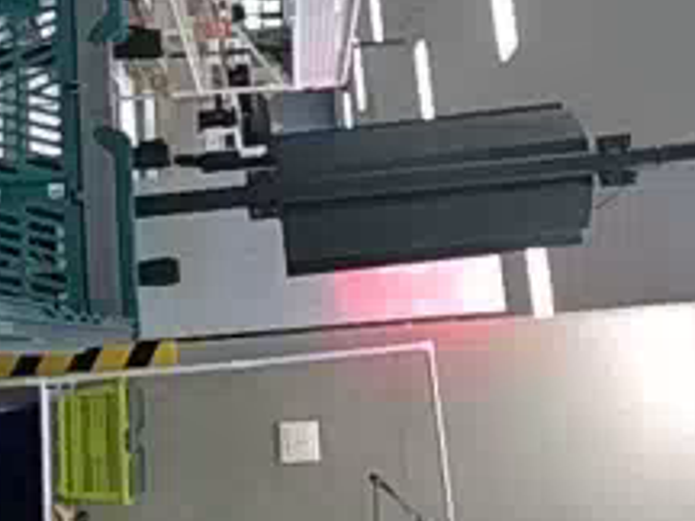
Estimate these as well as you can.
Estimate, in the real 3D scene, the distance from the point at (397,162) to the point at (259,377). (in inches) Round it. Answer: 38 in
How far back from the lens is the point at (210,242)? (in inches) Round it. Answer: 91 in
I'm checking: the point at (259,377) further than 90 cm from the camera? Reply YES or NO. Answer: YES
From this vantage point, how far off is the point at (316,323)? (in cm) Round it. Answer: 229 cm
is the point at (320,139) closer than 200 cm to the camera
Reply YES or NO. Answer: YES
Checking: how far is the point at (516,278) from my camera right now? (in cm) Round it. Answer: 375 cm
